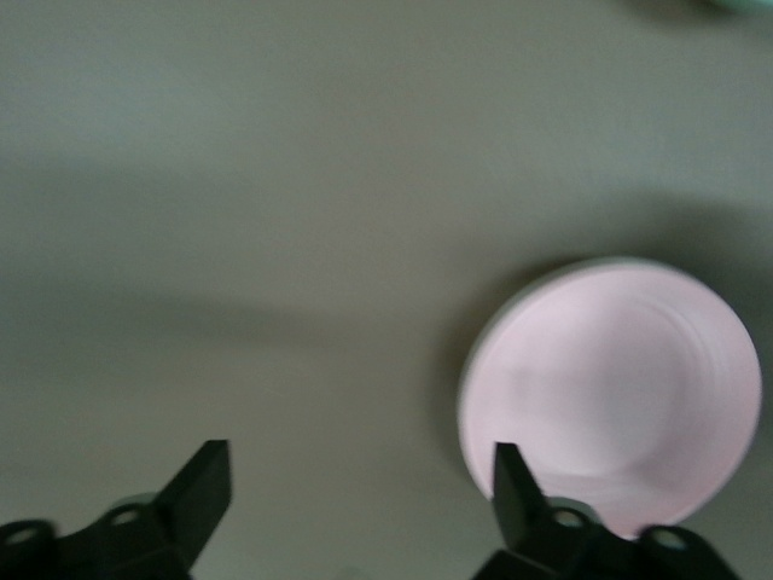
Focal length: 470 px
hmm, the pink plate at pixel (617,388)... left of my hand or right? Right
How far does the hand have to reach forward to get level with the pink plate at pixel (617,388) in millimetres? About 165 millimeters
